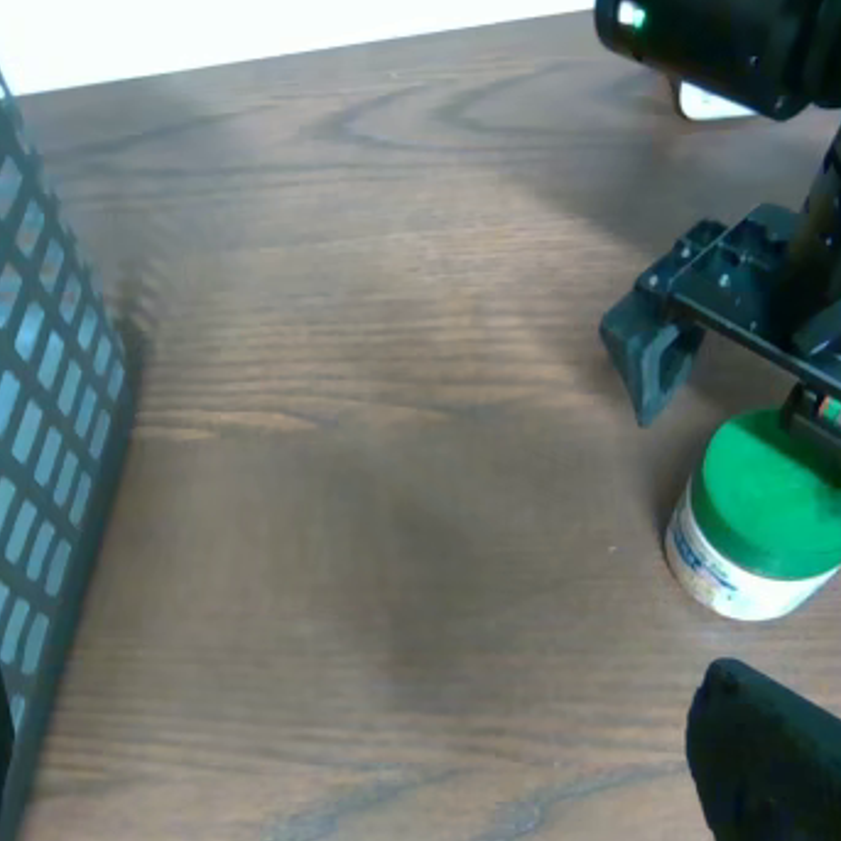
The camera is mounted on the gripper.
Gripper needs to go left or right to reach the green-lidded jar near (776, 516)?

right

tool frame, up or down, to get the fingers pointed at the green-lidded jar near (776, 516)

down

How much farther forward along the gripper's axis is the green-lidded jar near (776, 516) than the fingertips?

about 7.1 inches

